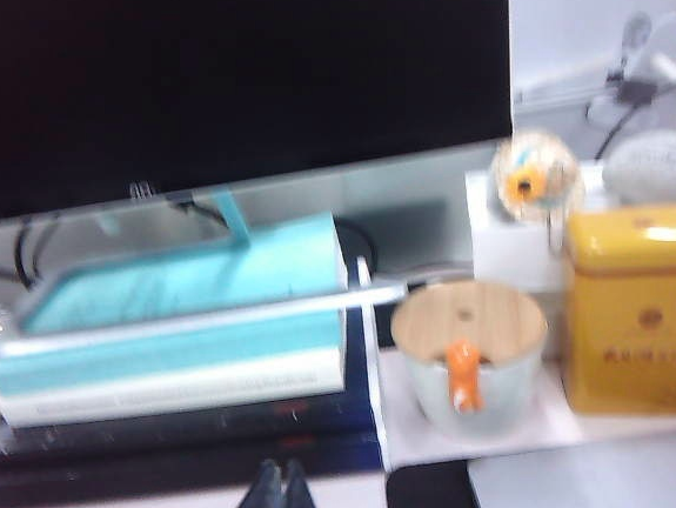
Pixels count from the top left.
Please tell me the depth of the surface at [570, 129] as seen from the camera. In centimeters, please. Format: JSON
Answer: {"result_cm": 57.0}
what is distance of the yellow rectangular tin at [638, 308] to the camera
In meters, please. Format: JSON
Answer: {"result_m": 0.336}
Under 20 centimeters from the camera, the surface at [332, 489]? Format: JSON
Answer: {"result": false}
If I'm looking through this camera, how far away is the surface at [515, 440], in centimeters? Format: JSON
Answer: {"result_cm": 37.3}
